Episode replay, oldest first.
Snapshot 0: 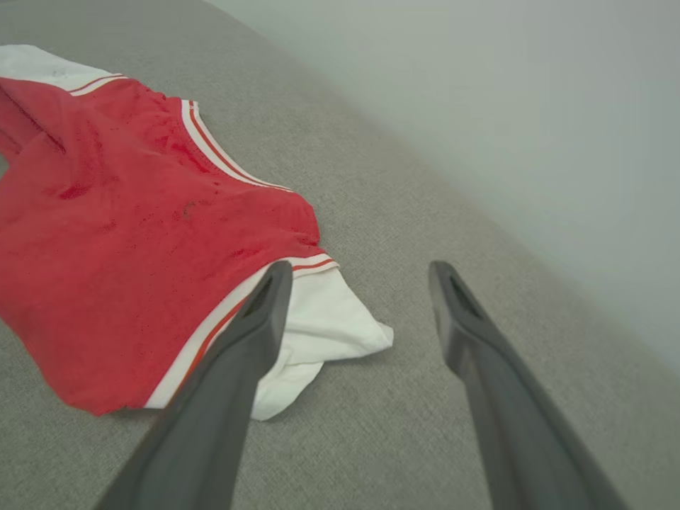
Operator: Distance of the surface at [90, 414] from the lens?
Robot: approx. 7.7 inches
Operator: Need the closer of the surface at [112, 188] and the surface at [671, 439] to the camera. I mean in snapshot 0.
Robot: the surface at [112, 188]
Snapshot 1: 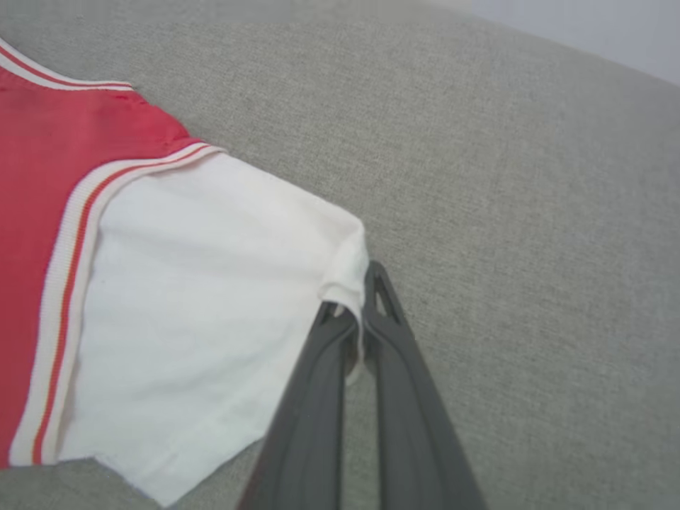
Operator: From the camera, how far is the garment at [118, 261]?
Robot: approx. 6.5 inches
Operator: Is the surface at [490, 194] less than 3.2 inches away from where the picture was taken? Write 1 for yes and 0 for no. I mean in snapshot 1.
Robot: 0
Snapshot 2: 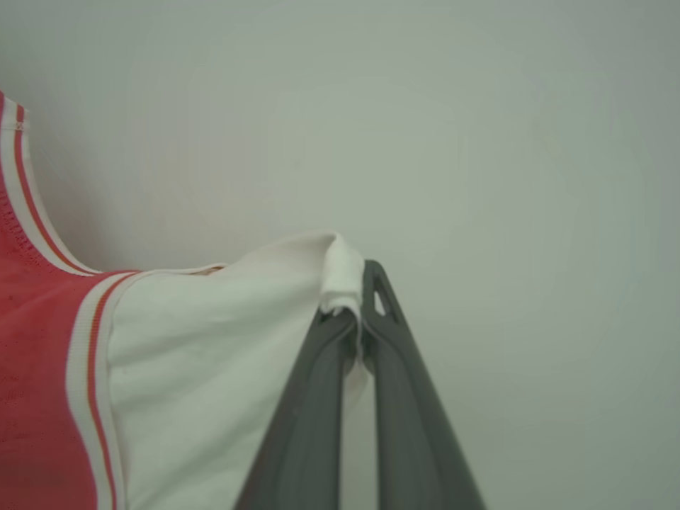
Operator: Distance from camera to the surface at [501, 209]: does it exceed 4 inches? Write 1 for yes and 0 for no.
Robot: 1
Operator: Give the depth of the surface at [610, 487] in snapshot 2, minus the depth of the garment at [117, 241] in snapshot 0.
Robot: 2.4 inches
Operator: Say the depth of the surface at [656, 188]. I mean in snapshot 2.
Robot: approx. 8.0 inches
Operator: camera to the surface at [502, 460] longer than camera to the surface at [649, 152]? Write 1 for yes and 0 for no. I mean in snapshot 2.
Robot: 1
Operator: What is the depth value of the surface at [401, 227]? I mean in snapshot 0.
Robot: approx. 13.0 inches
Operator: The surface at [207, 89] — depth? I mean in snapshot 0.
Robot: approx. 15.3 inches
